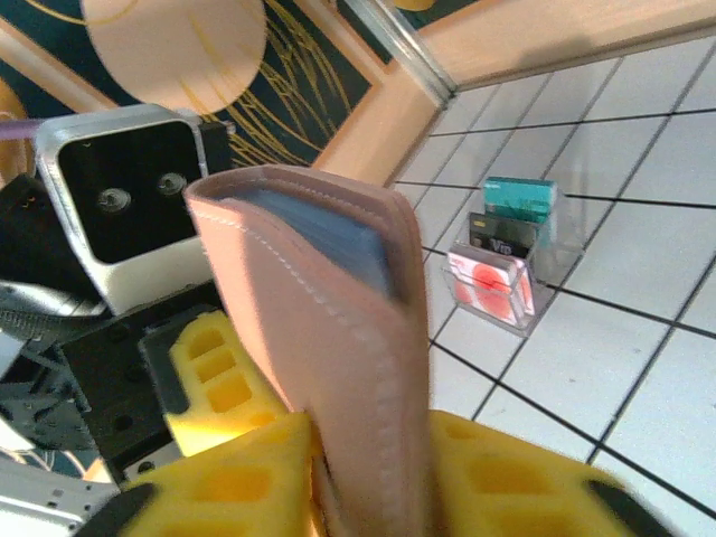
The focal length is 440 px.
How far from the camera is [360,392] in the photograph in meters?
0.07

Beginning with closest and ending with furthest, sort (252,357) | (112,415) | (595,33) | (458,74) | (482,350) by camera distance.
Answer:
(252,357) < (112,415) < (482,350) < (595,33) < (458,74)

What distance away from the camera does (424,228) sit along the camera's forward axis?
61.0 centimetres

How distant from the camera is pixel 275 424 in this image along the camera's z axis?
0.08m

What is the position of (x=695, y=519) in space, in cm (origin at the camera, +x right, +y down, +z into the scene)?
(18.7, 13.7, 24.4)

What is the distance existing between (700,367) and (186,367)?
315 mm

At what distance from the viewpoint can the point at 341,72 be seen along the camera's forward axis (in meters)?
0.77

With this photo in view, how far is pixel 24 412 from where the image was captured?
237mm

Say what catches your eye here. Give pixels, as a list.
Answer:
- clear rack (537, 293)

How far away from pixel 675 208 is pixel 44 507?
598mm

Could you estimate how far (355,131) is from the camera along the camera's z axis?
802mm

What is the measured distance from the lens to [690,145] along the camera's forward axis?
0.38m

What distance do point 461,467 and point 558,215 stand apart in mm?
356

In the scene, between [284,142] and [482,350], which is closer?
[482,350]

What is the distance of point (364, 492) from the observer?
0.07 m

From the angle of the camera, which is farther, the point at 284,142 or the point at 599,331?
the point at 284,142

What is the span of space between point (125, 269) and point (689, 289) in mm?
357

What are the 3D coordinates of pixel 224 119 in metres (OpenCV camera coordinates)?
(-0.213, -0.247, 0.704)
